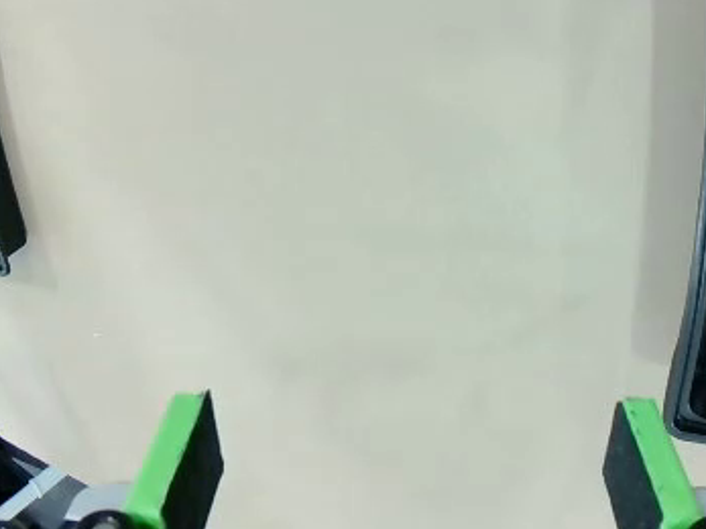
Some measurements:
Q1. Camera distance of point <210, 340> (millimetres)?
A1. Approx. 415 mm.

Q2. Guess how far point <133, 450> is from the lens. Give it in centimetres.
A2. Approx. 51.8 cm.

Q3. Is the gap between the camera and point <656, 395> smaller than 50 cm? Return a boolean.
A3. True

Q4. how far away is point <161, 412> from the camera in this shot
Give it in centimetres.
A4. Approx. 47.4 cm.

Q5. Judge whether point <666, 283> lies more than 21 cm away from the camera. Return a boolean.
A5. True

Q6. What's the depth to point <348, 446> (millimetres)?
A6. Approx. 393 mm.

